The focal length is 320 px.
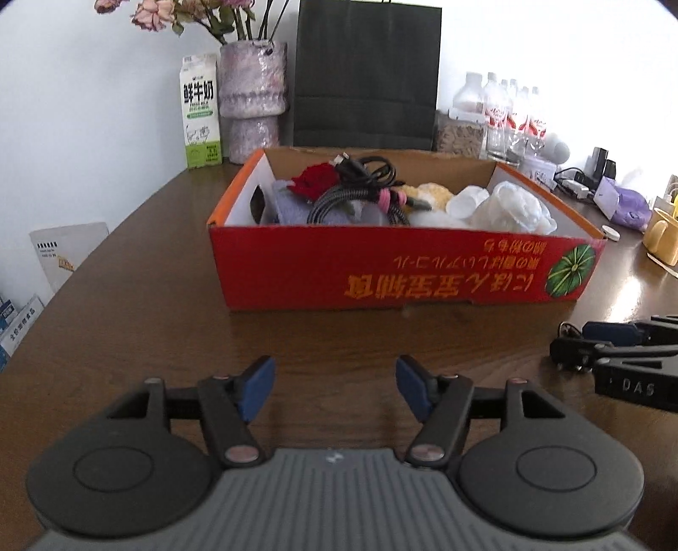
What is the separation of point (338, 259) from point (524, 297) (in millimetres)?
168

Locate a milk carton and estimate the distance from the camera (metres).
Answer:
[201,112], 0.506 metres

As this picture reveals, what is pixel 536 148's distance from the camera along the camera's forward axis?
1.906 ft

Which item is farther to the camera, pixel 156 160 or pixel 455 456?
pixel 156 160

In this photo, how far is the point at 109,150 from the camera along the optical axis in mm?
611

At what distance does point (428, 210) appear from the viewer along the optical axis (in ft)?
0.862

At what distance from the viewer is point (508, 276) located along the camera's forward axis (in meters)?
0.220

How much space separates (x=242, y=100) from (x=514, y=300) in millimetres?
521

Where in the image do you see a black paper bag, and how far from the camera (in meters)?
(367,74), 0.469 meters

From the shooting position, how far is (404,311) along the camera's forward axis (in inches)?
9.27

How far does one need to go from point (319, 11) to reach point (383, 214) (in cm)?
44.7

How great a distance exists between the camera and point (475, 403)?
9.2 centimetres

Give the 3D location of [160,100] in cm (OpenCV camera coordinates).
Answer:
(-40.6, -42.3, 55.9)

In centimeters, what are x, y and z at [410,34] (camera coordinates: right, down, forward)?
(13.2, -43.7, 41.8)

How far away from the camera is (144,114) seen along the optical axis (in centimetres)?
57.3

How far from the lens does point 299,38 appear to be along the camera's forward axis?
42.9 centimetres

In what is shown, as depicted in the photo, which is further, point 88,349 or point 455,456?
point 88,349

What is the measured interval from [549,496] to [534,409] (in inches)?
1.76

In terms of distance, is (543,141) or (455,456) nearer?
(455,456)

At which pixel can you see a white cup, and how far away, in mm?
[468, 201], 278 mm

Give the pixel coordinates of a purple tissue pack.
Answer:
[627, 206]
